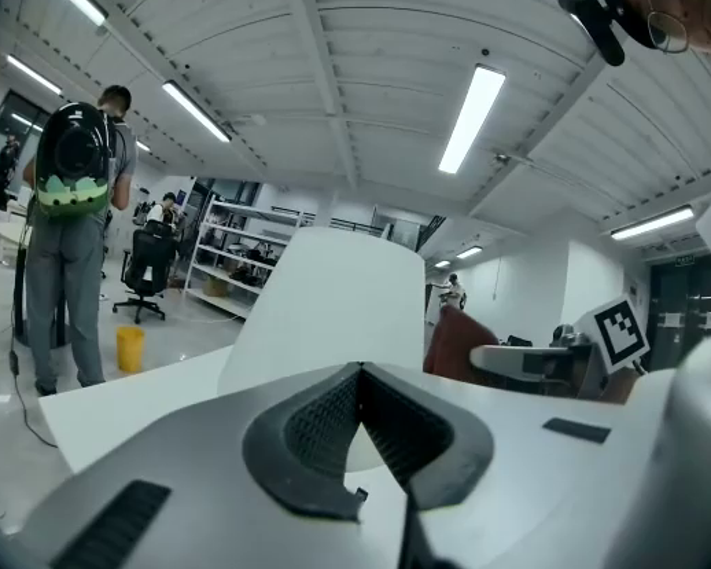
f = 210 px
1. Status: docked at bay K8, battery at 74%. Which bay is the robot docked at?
K8
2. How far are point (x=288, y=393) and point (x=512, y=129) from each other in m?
2.54 m
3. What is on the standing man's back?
a black and green backpack
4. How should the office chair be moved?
roll it gently on its wheels
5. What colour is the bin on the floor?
yellow
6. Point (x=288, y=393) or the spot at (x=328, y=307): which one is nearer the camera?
point (x=288, y=393)
